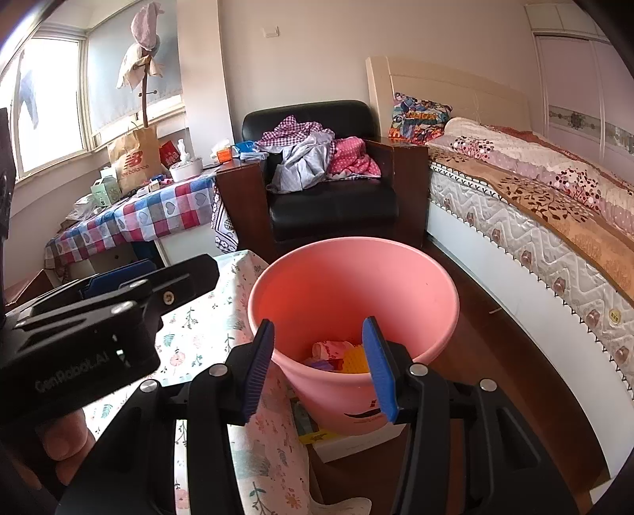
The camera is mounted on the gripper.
between the spot at (x=297, y=269) and the spot at (x=218, y=271) which is further from camera
=> the spot at (x=297, y=269)
The pink bucket located at (x=353, y=285) is how far from the camera, in metres?
=> 0.358 m
Tell me how much more distant the spot at (x=378, y=100) is than the flat white box located at (x=349, y=440). (Unit: metres)
=> 0.913 m
